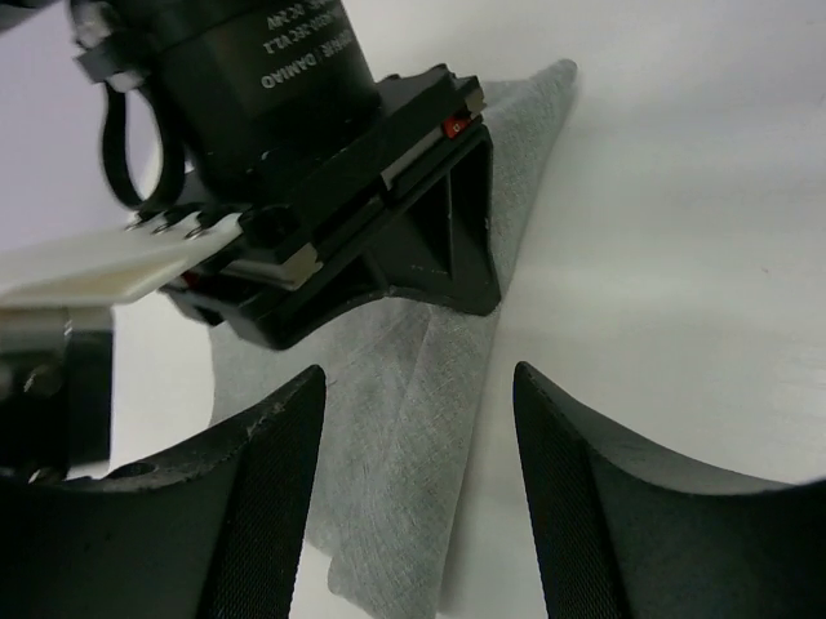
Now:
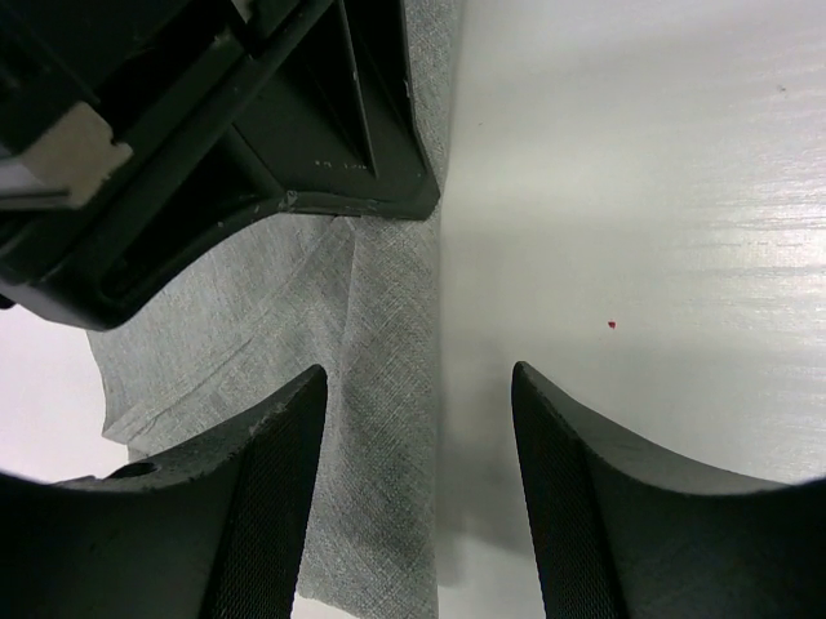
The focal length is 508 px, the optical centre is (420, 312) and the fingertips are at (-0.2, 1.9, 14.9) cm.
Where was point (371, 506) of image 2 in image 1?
[399, 526]
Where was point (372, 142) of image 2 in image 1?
[454, 257]
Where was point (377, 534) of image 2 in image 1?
[399, 550]
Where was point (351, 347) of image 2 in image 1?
[410, 401]
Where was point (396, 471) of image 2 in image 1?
[424, 502]
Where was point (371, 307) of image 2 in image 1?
[431, 373]
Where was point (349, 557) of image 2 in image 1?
[373, 563]
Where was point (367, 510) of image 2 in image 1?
[395, 528]
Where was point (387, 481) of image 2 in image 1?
[415, 509]
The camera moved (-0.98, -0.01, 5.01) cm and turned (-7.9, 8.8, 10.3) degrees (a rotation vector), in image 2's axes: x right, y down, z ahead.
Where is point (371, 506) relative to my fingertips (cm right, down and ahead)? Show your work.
Same point in image 1: (399, 526)
Lens distortion: small
With the camera's turn undone = (399, 526) rotated by (7.9, -8.8, -10.3) degrees = (354, 457)
Disparity in y = 457 − 506 = -49 px
Pixels from centre = 457 − 312 = 145 px
Depth = (focal length × move down − pixels from centre × move ahead) / disparity = (508 × (-0.01) − 145 × 5.01) / (-49) = (-5.08 − 726.45) / (-49) = -731.53 / (-49) = 14.9 cm
Right of the camera = (x − centre x) × depth / focal length = (371 − 420) × 14.9 / 508 = -1.4 cm
Down from the camera = (y − centre y) × depth / focal length = (506 − 312) × 14.9 / 508 = 5.7 cm
From the fingertips = (right, down, depth) − fingertips = (-1.4, 5.7, 14.9) − (-0.2, 1.9, 14.9) = (-1.2, 3.8, 0.0) cm
Between the fingers? no
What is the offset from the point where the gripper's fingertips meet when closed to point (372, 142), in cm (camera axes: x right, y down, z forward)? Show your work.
Same point in image 1: (454, 257)
Lens distortion: small
With the camera's turn undone = (454, 257) rotated by (7.9, -8.8, -10.3) degrees = (359, 186)
Disparity in y = 186 − 142 = 44 px
Pixels from centre = 186 − 312 = -126 px
Depth = (focal length × move down − pixels from centre × move ahead) / disparity = (508 × (-0.01) − (-126) × 5.01) / 44 = (-5.08 − (-631.26)) / 44 = 626.18 / 44 = 14.2 cm
Right of the camera = (x − centre x) × depth / focal length = (372 − 420) × 14.2 / 508 = -1.3 cm
Down from the camera = (y − centre y) × depth / focal length = (142 − 312) × 14.2 / 508 = -4.8 cm
From the fingertips = (right, down, depth) − fingertips = (-1.3, -4.8, 14.2) − (-0.2, 1.9, 14.9) = (-1.1, -6.7, -0.7) cm
Between the fingers? no
